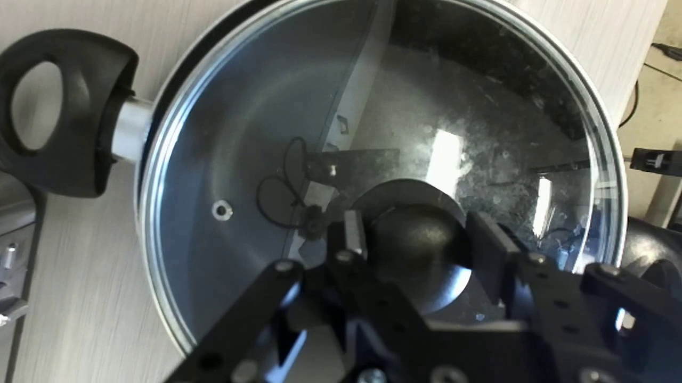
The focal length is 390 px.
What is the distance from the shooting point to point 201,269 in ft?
0.672

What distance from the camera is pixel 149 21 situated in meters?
0.281

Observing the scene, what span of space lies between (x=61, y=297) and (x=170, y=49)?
20.9 cm

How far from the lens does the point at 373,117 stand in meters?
0.202

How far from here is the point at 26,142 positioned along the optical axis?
0.931ft

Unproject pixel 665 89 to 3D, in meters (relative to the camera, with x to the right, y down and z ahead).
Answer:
(1.084, -0.349, 1.315)

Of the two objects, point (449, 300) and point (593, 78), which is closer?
point (449, 300)

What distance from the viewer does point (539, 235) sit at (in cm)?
21.0

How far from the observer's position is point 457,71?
0.201 meters

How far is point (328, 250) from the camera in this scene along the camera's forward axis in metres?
0.131

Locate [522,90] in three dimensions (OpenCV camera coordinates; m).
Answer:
(0.094, -0.053, 0.203)

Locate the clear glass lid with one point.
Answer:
(256,133)

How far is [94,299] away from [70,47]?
199 millimetres

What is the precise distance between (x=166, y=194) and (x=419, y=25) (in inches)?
5.99

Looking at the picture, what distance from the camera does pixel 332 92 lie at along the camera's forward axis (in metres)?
0.199

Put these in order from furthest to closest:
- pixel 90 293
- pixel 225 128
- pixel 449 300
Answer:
pixel 90 293 > pixel 225 128 > pixel 449 300

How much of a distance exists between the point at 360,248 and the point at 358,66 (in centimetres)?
10.6

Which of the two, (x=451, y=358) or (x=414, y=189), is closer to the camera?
(x=451, y=358)
